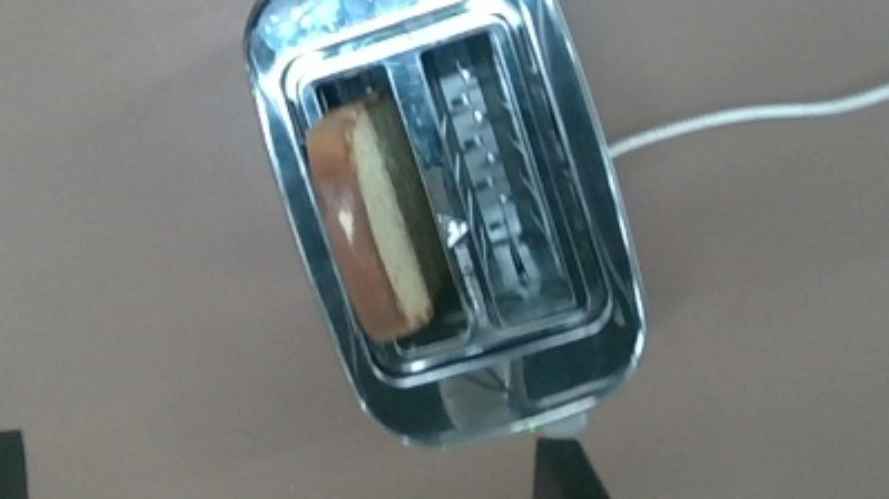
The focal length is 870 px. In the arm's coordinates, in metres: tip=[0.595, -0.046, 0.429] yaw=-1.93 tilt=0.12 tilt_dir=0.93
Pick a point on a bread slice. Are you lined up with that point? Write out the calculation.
Bread slice: at (368, 186)
Where the gripper would land: (373, 242)
Error right in the image: about -0.002 m
Error up in the image: about 0.023 m
Image right, in the arm's axes = (cos(yaw), sin(yaw)) = (cos(-1.93), sin(-1.93)) = (-0.352, -0.936)
Image up, in the arm's axes = (-sin(yaw), cos(yaw)) = (0.936, -0.352)
Move = error right * image right + error up * image up = -0.002 * (-0.352, -0.936) + 0.023 * (0.936, -0.352) = (0.022, -0.006) m
Goal = tip + move = (0.595, -0.046) + (0.022, -0.006) = (0.617, -0.052) m
Distance to move = sqrt(0.022^2 + (-0.006)^2) = 0.023 m
Lined up (within 0.02 m)? 0.023 >= 0.02, so no
